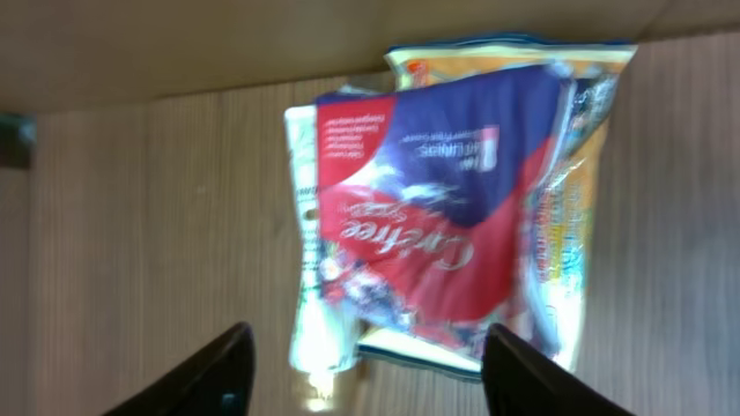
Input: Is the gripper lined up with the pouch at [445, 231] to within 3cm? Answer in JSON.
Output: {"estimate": false}
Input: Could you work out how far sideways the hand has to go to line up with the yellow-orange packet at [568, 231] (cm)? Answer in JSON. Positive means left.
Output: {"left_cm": -11}
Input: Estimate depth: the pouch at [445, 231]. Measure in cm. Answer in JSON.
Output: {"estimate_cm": 19}
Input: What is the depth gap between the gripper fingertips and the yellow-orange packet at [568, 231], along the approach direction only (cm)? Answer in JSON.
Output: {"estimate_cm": 12}
